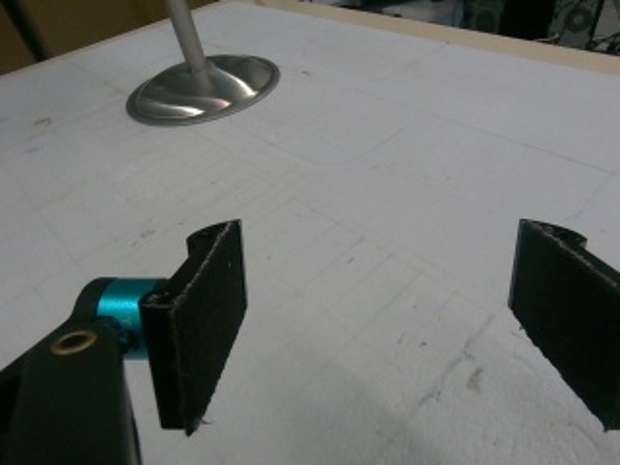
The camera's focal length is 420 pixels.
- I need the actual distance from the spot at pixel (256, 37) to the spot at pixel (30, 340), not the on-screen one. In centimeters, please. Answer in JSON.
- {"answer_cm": 41.8}
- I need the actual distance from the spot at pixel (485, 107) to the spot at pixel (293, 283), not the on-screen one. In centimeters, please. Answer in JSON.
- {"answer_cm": 21.0}
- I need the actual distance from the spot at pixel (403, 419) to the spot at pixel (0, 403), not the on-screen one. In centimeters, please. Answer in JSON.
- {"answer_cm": 13.0}
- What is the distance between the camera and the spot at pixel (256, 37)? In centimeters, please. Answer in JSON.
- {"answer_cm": 51.0}
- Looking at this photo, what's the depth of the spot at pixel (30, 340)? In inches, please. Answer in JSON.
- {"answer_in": 8.5}
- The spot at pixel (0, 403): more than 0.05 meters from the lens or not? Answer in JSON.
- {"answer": true}
